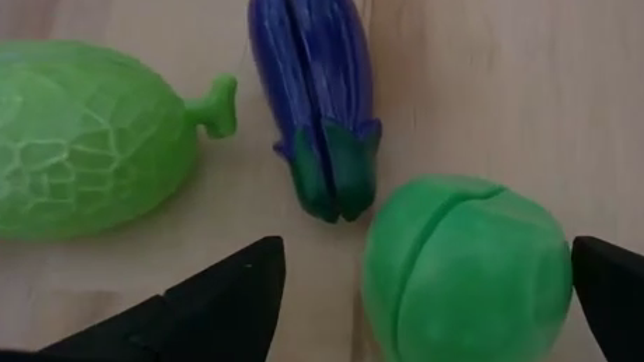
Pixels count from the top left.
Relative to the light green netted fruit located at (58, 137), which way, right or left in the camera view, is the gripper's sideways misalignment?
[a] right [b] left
a
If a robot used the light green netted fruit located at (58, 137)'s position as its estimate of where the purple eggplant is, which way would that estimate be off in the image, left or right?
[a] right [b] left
b
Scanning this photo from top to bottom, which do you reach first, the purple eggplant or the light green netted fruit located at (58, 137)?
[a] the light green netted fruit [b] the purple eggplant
b
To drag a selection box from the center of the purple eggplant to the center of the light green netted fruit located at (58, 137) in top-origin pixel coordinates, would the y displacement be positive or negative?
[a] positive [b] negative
a
